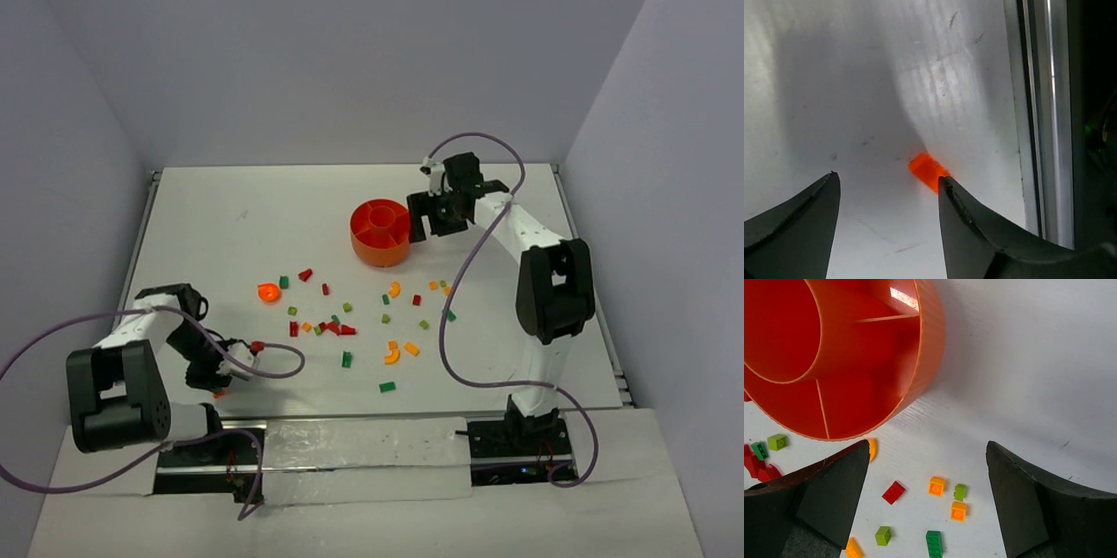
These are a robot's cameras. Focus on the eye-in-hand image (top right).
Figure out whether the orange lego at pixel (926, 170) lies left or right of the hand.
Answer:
right
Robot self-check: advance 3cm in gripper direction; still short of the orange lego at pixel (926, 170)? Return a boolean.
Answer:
False
